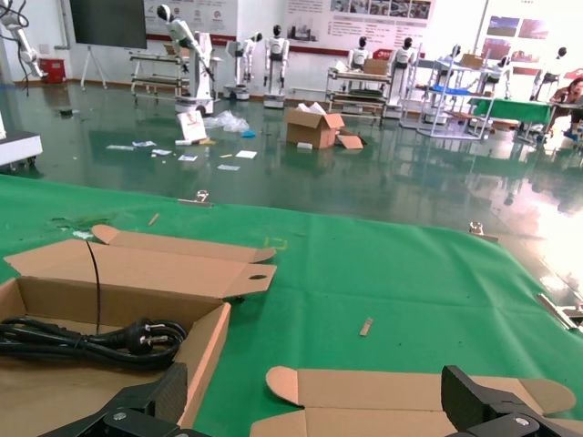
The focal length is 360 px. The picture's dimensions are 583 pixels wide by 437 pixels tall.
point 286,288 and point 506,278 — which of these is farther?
point 506,278

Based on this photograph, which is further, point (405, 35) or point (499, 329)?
point (405, 35)

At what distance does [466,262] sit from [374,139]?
14.396ft

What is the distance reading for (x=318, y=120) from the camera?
161.38 inches

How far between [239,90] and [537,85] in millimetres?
4574

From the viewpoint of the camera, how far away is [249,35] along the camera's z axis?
5854mm

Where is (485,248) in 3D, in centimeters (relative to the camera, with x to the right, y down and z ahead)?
(36.0, 5.1, 66.4)

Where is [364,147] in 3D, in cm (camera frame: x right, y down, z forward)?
(89.1, -91.2, 445.7)

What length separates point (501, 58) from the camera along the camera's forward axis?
16.932ft

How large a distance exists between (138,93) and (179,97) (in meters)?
1.476

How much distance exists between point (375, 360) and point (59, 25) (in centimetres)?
749.2

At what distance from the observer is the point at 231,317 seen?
44.4cm

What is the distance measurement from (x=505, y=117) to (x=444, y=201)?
2708mm

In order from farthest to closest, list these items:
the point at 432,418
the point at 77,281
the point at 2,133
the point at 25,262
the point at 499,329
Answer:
1. the point at 2,133
2. the point at 499,329
3. the point at 25,262
4. the point at 77,281
5. the point at 432,418

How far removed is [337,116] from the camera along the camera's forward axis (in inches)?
170.26

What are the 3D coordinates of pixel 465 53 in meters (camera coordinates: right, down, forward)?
(2.602, -2.546, 5.359)

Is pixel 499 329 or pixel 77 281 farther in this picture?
pixel 499 329

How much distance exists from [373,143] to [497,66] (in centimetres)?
231.6

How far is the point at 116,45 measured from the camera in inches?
231.51

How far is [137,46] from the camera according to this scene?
5871mm

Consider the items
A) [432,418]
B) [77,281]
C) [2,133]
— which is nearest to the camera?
[432,418]

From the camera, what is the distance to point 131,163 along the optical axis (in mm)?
3309

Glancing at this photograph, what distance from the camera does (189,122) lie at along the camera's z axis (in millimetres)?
3992
